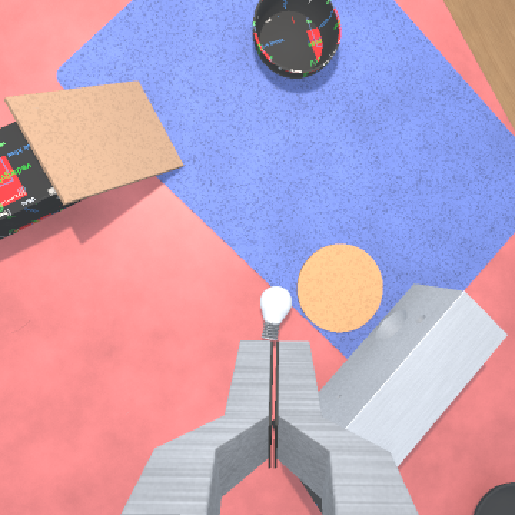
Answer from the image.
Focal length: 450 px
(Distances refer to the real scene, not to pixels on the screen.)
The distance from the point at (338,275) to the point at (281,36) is 25.3 centimeters.
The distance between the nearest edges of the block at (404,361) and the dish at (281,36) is 24.2 centimeters.
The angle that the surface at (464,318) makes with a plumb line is 90 degrees.
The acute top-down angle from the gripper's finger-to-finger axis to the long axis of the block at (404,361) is 48 degrees.
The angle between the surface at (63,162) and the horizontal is 37 degrees.
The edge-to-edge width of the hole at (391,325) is 4.2 centimeters.
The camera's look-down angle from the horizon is 83 degrees.
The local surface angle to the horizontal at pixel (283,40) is 0 degrees.
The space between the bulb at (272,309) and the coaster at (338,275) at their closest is 1.2 centimeters.
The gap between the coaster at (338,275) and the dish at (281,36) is 17.0 centimeters.
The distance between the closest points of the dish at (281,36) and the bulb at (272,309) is 20.7 centimeters.
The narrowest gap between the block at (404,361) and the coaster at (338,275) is 1.2 centimeters.
